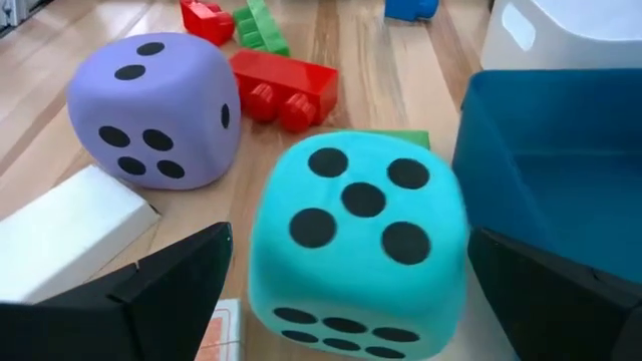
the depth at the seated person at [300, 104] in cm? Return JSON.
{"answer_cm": null}
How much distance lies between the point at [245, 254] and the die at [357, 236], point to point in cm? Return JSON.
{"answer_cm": 10.5}
